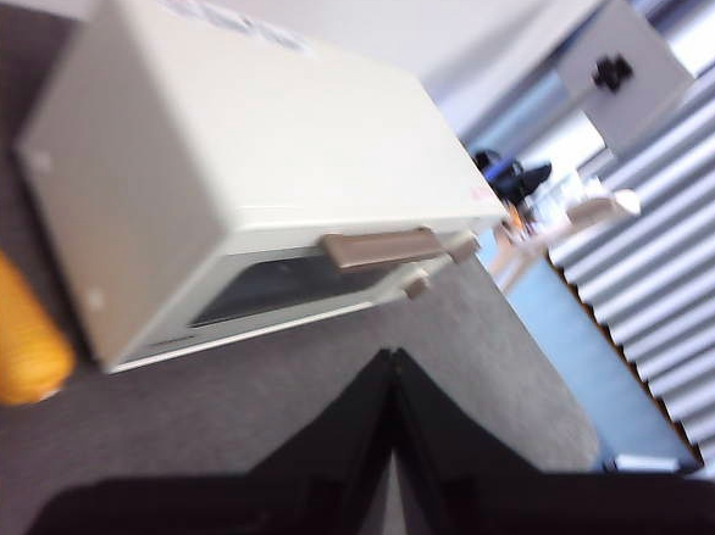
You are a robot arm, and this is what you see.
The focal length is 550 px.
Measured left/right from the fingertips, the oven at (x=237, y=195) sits 3.5 inches left.
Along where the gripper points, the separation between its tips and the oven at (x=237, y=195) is 7.9 inches.
